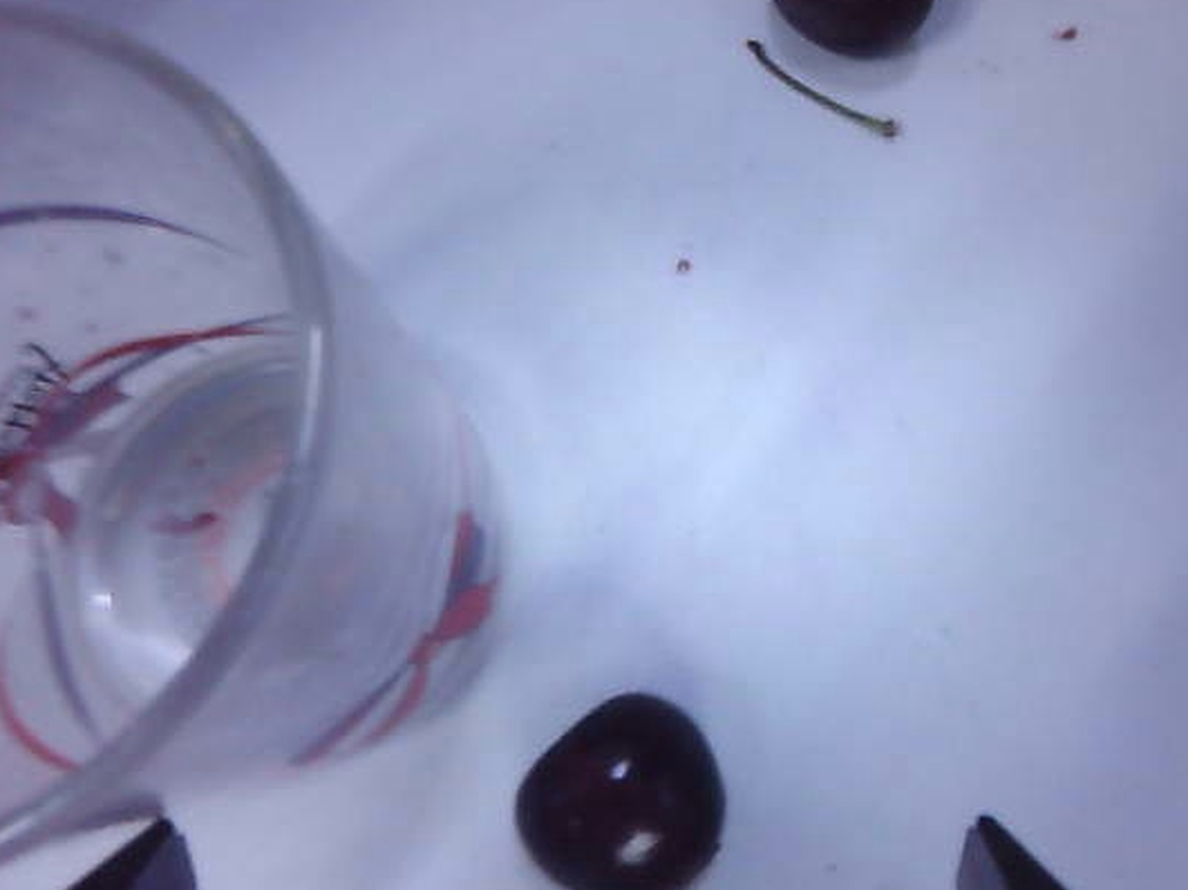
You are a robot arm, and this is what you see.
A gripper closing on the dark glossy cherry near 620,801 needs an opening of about 3 centimeters.
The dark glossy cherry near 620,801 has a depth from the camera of 14 centimeters.
